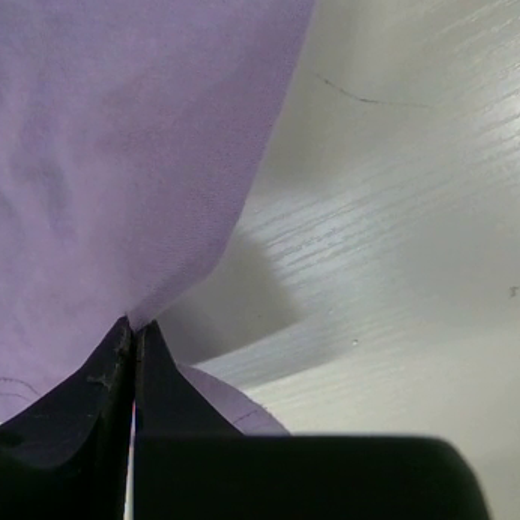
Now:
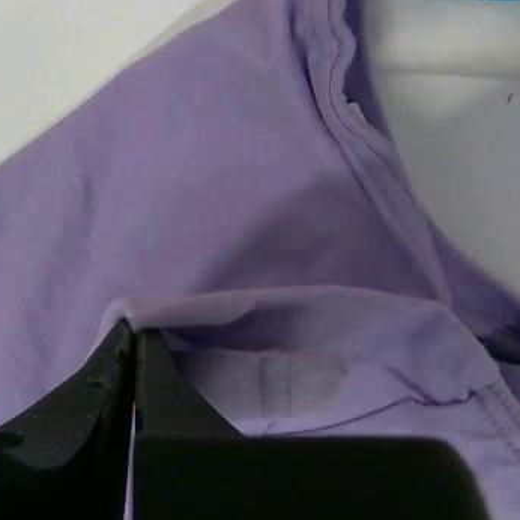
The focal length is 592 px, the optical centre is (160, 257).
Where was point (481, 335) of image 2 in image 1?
out of view
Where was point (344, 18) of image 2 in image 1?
out of view
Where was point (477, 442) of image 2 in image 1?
out of view
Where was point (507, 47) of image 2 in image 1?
out of view
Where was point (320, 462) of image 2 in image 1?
on the gripper
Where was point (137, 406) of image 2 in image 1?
on the gripper
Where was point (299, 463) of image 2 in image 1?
on the gripper
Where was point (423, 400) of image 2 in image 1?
out of view
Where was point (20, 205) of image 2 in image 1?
out of view
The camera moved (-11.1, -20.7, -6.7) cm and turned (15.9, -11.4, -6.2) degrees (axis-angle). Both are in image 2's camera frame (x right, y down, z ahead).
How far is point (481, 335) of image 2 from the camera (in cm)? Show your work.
Same point in image 1: out of view, so can't triangulate
Depth by eye: about 20.3 cm
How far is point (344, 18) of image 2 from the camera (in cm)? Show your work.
Same point in image 1: out of view, so can't triangulate
Depth by eye: about 18.9 cm
